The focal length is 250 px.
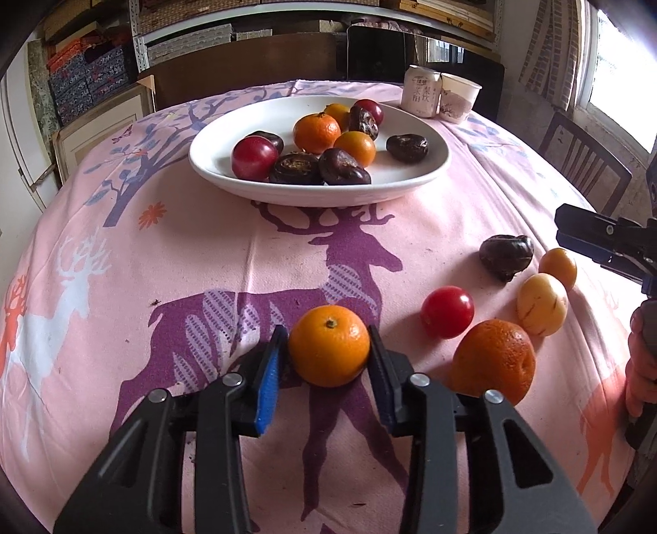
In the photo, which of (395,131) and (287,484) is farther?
(395,131)

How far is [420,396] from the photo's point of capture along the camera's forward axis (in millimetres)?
69

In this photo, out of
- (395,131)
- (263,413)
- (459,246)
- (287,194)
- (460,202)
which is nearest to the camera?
(263,413)

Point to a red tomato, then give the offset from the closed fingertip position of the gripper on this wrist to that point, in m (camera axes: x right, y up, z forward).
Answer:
[446,311], offset (0.061, 0.014, -0.017)

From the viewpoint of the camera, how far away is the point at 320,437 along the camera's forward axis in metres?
0.097

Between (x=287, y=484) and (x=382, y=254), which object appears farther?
(x=382, y=254)

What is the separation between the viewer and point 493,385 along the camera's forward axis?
81mm

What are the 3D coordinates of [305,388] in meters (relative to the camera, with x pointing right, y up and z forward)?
(-0.009, -0.057, 0.112)

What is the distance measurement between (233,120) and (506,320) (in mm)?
335

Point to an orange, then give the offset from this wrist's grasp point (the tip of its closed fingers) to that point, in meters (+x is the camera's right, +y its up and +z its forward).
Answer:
(329,346), offset (0.002, 0.005, -0.035)

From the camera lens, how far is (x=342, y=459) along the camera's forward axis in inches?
3.55

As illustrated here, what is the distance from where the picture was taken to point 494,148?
0.949ft

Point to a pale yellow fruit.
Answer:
(542, 304)

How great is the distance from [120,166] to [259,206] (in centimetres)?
28.0

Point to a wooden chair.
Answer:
(583,164)

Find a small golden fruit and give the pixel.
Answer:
(557, 268)

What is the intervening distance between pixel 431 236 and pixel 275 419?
15.8cm

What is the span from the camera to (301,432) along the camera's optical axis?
9.8 centimetres

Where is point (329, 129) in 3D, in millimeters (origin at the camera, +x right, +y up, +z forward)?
(5, 130, 208)

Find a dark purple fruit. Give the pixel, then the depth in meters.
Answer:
(506, 257), 0.131 meters

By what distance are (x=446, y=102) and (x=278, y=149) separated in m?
0.327

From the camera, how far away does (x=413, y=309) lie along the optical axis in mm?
139

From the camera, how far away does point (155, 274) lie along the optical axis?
0.490ft
